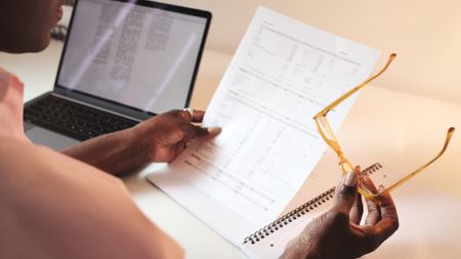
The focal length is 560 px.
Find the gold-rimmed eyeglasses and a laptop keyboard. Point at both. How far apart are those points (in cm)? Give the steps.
Gold-rimmed eyeglasses: pixel (346, 163), depth ~ 65.1 cm
Laptop keyboard: pixel (74, 118), depth ~ 83.2 cm
Offset across the image ~ 37.5 cm
Depth offset = 83.2 - 65.1 = 18.1 cm
Distance = sqrt(offset across the image**2 + depth offset**2) = sqrt(37.5**2 + 18.1**2) = 41.6 cm
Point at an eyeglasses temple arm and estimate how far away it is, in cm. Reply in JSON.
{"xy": [422, 167], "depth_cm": 60.5}
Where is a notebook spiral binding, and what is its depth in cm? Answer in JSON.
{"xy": [300, 211], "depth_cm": 67.7}
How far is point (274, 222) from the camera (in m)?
0.658
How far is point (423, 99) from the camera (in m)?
1.049
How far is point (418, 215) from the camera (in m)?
0.691
